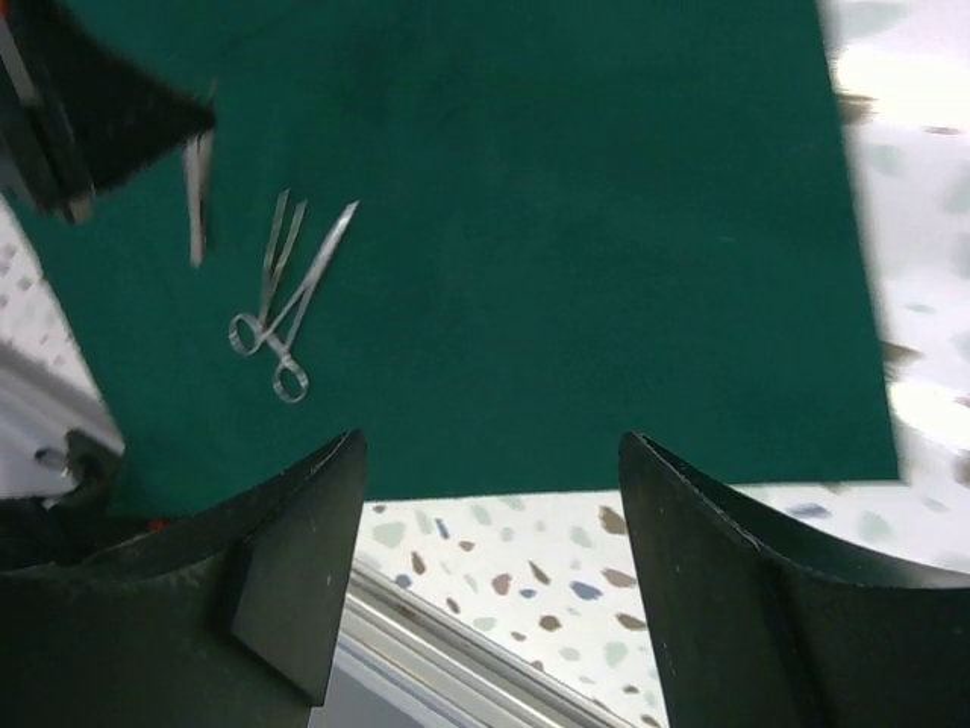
(1) How much lateral travel brings the tool tip in line with the green cloth seen at (x=600, y=243)?
A: left: 2.0 inches
B: right: 2.0 inches
Solution: B
(2) How far is it, along the gripper's heading, from the fingertips to the green cloth seen at (x=600, y=243)?
A: 3.2 inches
B: 5.8 inches
Solution: B
